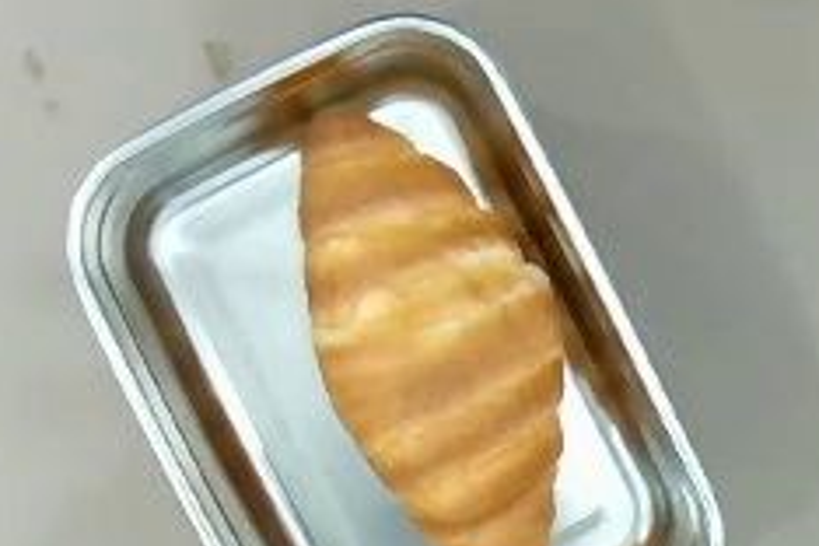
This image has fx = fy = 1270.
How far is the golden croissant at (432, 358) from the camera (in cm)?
36.3
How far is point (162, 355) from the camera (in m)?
0.366
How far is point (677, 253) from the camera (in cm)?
39.0
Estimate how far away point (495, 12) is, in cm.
38.0
